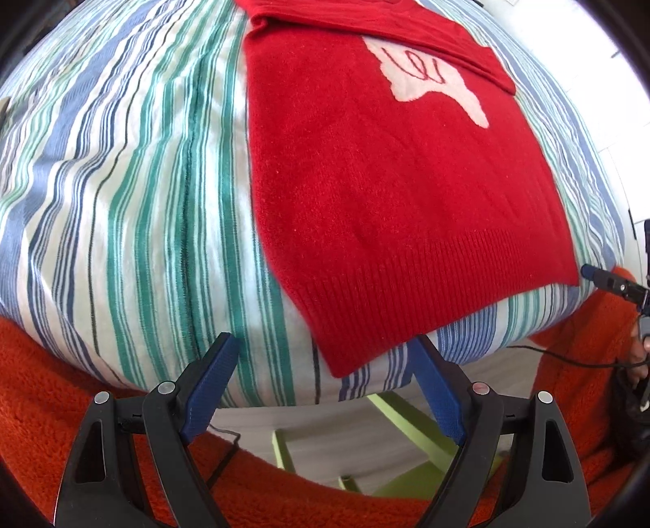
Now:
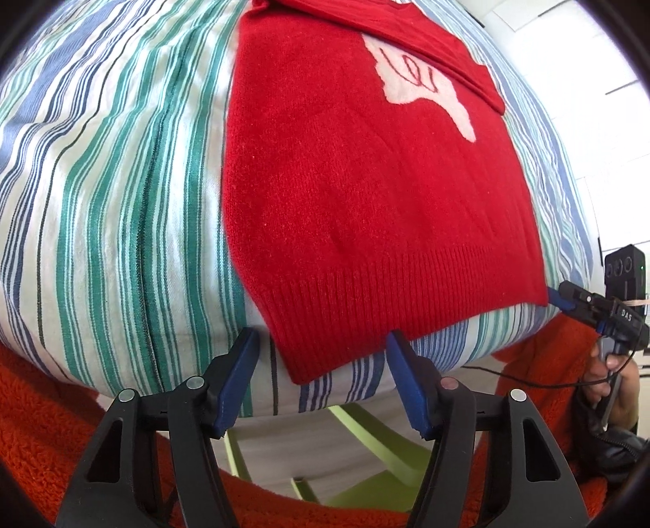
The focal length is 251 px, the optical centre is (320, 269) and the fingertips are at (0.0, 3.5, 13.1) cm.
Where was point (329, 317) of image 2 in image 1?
[361, 309]
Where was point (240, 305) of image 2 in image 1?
[278, 304]
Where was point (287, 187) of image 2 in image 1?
[310, 195]
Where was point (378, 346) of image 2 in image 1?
[410, 334]
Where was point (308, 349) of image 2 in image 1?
[345, 340]
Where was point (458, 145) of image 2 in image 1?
[471, 133]
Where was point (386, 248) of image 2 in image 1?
[408, 241]
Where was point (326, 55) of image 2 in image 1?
[331, 64]
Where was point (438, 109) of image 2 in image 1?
[447, 100]
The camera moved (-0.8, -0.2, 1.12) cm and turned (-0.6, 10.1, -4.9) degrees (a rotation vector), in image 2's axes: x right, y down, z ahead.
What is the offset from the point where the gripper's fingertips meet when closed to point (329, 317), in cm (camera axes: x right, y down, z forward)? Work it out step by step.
Same point in image 1: (361, 309)
Lens distortion: too large to triangulate
Estimated depth ≈ 12.5 cm
Right of the camera = (x - centre x) * depth / focal length = (329 - 320) * 12.5 / 251 = 0.4 cm
Down from the camera = (y - centre y) * depth / focal length = (317 - 269) * 12.5 / 251 = 2.4 cm
From the fingertips = (right, down, depth) - fingertips = (0.4, 2.4, 12.5) - (0.0, 3.5, 13.1) = (0.4, -1.1, -0.6) cm
If I closed now, would that point be between the fingertips? maybe
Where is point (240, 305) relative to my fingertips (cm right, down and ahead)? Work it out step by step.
Same point in image 1: (278, 304)
Lens distortion: too large to triangulate
Estimated depth ≈ 11.1 cm
Right of the camera ≈ -3.7 cm
Down from the camera ≈ 1.7 cm
From the fingertips = (right, down, depth) - fingertips = (-3.7, 1.7, 11.1) - (0.0, 3.5, 13.1) = (-3.7, -1.8, -2.0) cm
If I closed now, would that point be between the fingertips? no
